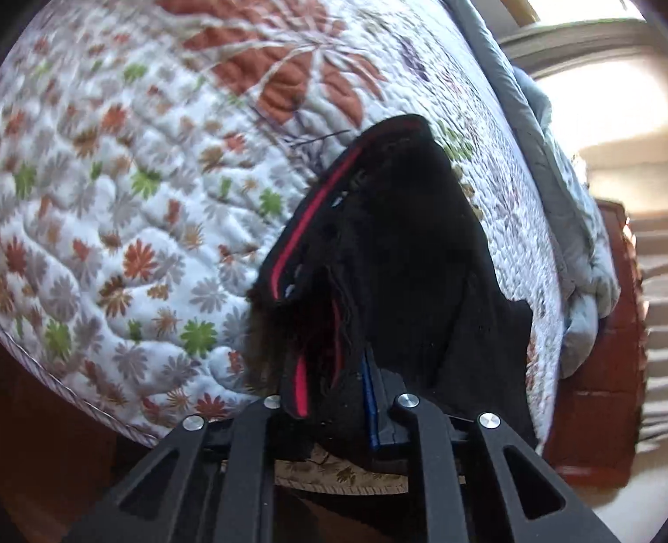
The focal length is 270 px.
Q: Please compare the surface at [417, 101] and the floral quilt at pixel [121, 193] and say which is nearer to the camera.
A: The floral quilt at pixel [121, 193].
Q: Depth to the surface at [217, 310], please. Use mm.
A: 96 mm.
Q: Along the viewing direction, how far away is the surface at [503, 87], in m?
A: 0.681 m.
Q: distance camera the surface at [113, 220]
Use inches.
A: 2.9 in.
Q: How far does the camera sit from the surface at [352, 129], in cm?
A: 15.3 cm.
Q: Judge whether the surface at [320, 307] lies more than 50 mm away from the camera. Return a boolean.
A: True
